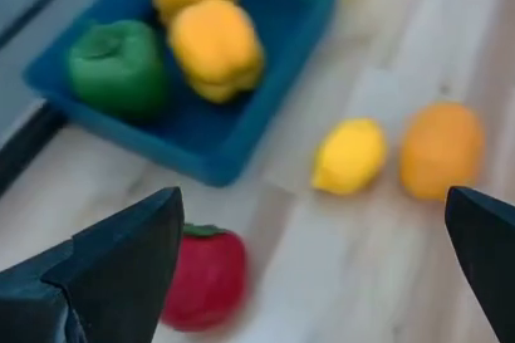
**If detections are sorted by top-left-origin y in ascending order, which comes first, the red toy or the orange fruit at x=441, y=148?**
the orange fruit

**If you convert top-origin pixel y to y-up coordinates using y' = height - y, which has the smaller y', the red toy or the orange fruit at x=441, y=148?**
the red toy

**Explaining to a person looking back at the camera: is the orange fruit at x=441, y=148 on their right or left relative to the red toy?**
left

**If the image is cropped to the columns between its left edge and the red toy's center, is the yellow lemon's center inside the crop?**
no

